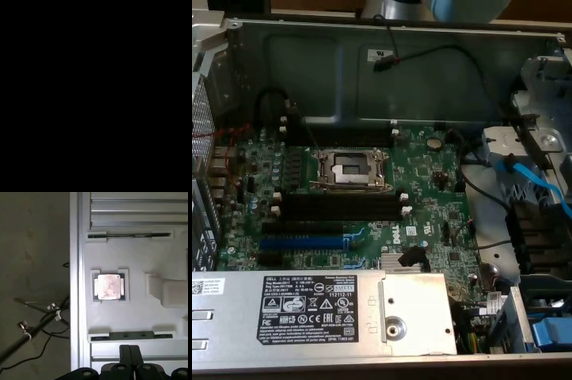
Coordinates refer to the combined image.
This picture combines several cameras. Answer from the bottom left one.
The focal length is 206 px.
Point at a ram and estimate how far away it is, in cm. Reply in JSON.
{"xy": [125, 334], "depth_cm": 34.5}
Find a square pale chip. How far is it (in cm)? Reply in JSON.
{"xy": [108, 286], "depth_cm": 34.1}
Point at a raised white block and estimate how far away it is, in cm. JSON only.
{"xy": [173, 293], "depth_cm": 21.4}
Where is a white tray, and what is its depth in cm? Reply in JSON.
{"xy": [156, 258], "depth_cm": 35.4}
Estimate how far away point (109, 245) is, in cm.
35.4
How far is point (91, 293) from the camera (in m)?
0.345
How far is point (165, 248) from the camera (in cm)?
35.4
